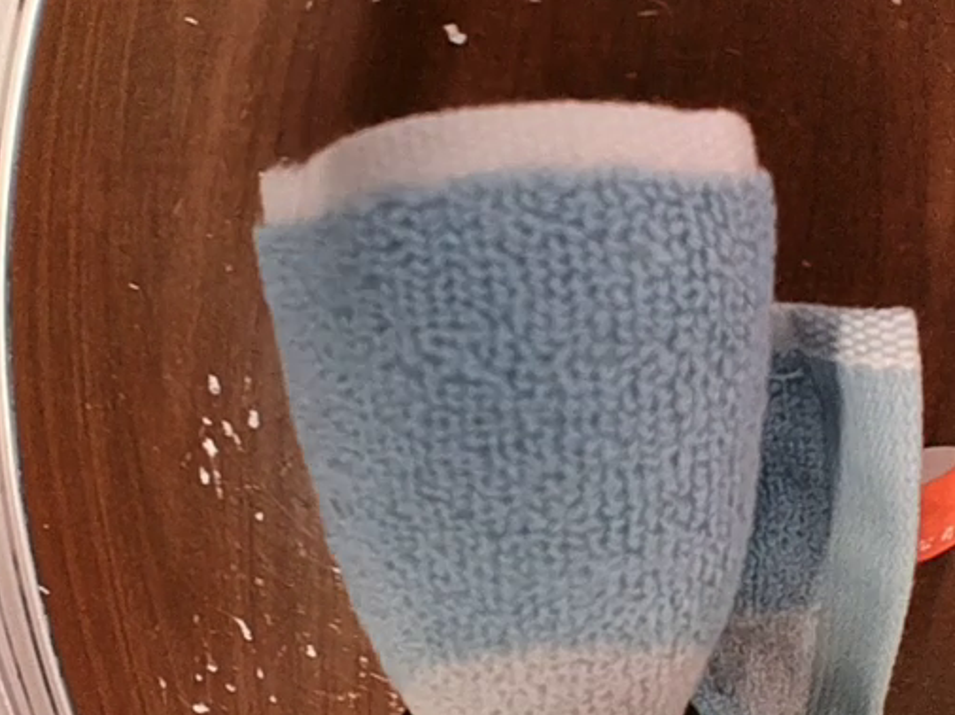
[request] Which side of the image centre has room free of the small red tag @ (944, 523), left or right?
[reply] left
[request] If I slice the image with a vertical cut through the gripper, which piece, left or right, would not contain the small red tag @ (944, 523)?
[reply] left
